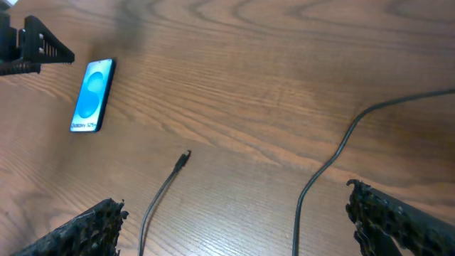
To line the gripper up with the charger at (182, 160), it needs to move 7 cm left.
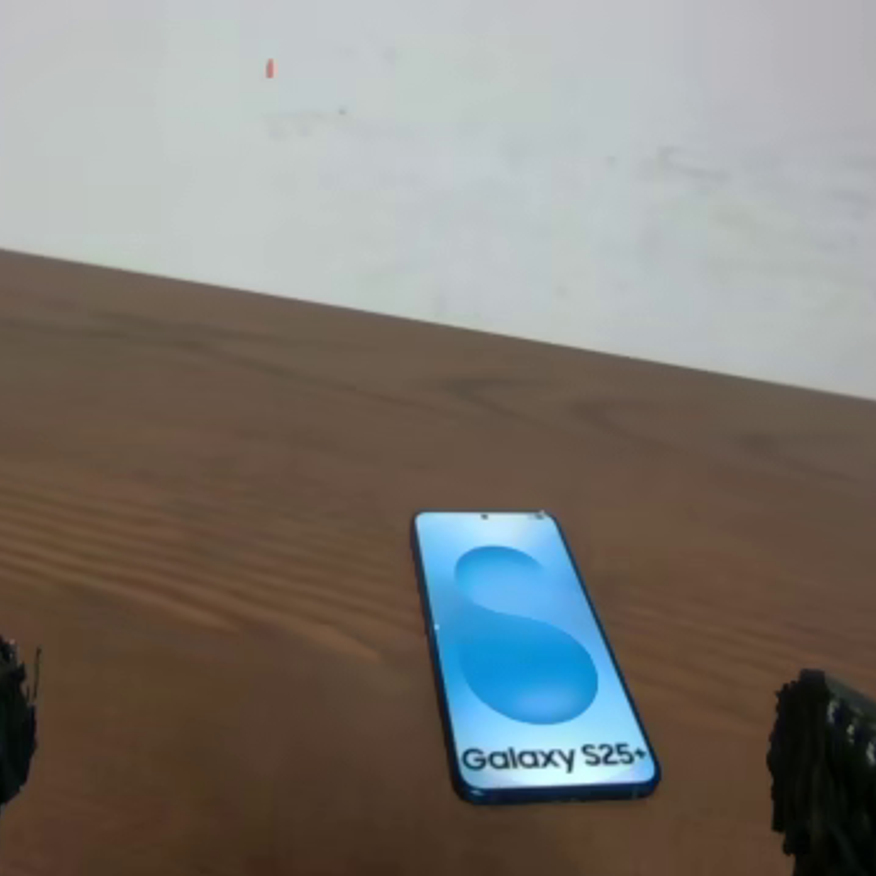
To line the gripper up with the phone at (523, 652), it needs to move 5 cm right.
